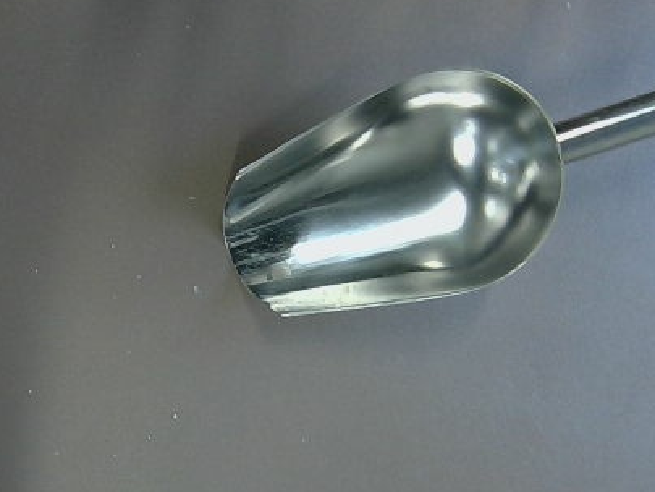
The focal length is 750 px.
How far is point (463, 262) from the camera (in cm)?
33.9
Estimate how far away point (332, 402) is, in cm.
37.1
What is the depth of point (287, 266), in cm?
34.7
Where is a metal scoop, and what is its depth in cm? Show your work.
Position in the image: (398, 195)
Edge pixels: (444, 72), (526, 257)
Size in pixels = sqrt((526 - 444)**2 + (257 - 72)**2) = 202 px
Physical size ~ 8.9 cm
Distance from the camera = focal length * physical size / size in pixels = 750 * 8.9 / 202 = 33.0 cm
